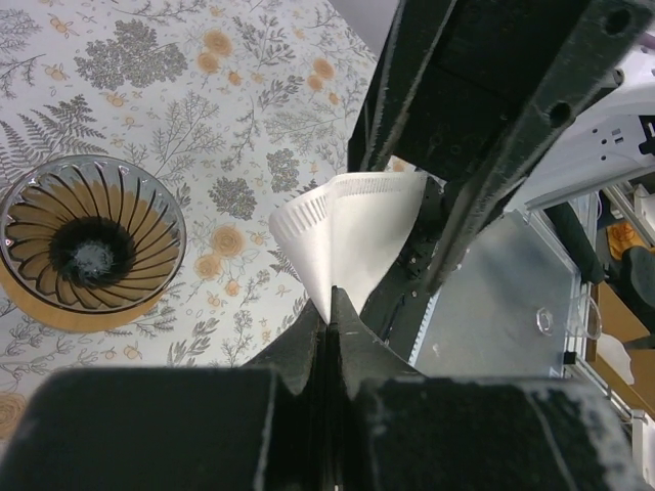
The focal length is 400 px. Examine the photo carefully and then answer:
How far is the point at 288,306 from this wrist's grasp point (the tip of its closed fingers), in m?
0.372

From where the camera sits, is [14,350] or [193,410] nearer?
[193,410]

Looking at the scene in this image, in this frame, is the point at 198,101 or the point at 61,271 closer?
the point at 61,271

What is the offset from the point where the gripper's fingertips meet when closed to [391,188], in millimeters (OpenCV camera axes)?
(25, -43, 9)

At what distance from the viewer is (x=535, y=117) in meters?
0.149

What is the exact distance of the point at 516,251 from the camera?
2.824ft

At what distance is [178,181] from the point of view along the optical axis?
0.473 metres

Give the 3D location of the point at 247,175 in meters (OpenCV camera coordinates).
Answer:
(-0.114, -0.094, 0.529)

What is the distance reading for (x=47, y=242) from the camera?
28.3 centimetres

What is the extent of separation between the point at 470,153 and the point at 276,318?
1.186 feet

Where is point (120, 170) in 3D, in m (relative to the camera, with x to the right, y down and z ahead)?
(-0.152, -0.055, 0.284)

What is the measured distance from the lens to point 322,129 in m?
0.630

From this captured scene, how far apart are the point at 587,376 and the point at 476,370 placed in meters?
0.340

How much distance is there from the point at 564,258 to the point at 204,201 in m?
0.885

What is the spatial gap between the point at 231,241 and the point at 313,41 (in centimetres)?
39.6

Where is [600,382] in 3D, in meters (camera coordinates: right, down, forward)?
(0.584, 0.297, 0.869)

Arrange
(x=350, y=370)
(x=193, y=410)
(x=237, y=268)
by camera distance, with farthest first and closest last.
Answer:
(x=237, y=268) → (x=350, y=370) → (x=193, y=410)

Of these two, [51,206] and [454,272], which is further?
[454,272]

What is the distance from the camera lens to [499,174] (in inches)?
6.01

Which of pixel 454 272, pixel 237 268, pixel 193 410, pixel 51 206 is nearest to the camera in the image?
pixel 193 410

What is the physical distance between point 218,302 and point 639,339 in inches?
80.51

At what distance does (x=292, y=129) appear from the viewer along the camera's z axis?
1.946 ft

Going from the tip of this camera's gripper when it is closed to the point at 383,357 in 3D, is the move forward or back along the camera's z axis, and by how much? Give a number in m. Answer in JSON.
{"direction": "back", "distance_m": 0.065}

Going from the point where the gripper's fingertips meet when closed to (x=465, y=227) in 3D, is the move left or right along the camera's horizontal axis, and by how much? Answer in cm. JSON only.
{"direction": "right", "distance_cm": 5.2}

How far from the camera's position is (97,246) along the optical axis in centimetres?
32.5

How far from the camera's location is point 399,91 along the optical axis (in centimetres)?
15.5

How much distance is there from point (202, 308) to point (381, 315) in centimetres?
26.2
